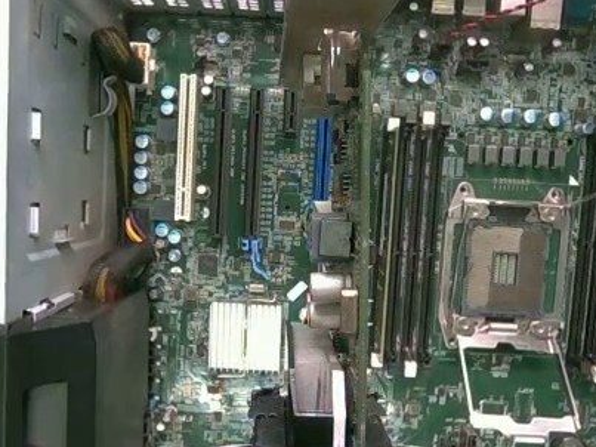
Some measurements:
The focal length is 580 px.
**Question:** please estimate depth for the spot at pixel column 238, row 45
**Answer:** 35.1 centimetres

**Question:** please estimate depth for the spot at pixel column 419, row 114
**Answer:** 34.9 centimetres

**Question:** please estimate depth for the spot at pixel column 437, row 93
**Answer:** 35.5 centimetres

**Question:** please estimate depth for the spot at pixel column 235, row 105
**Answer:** 35.2 centimetres

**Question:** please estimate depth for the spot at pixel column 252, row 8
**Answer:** 33.3 centimetres

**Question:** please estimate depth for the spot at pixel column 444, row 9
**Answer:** 33.8 centimetres

